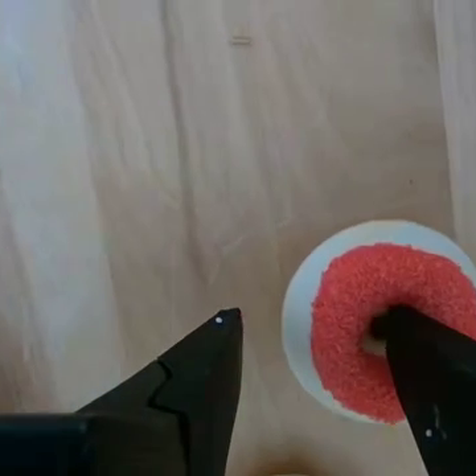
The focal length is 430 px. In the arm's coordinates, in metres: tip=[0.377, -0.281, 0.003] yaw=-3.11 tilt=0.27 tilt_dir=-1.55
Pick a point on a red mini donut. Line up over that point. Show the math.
Red mini donut: pixel (384, 275)
Where the gripper would land: (311, 316)
Gap right in the picture ≈ 0.016 m
Gap up in the picture ≈ 0.012 m
Picture right, in the arm's axes = (cos(yaw), sin(yaw)) = (cos(-3.11), sin(-3.11)) = (-1.000, -0.032)
Picture up, in the arm's axes = (-sin(yaw), cos(yaw)) = (0.032, -1.000)
Move = gap right × picture right + gap up × picture up = 0.016 × (-1.000, -0.032) + 0.012 × (0.032, -1.000) = (-0.016, -0.013) m
New position = tip + move = (0.377, -0.281) + (-0.016, -0.013) = (0.361, -0.294) m
Distance to move = √((-0.016)² + (-0.013)²) = 0.021 m
Lined up to begin with (within 0.02 m)? 0.021 ≥ 0.02, so no
